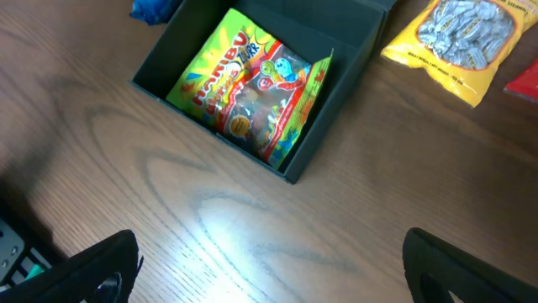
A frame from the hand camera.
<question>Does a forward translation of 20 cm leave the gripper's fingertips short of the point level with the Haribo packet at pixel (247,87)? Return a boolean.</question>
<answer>true</answer>
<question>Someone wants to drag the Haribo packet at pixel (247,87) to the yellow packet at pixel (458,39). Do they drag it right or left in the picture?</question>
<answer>right</answer>
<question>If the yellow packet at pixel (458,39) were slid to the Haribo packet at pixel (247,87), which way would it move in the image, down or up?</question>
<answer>down</answer>
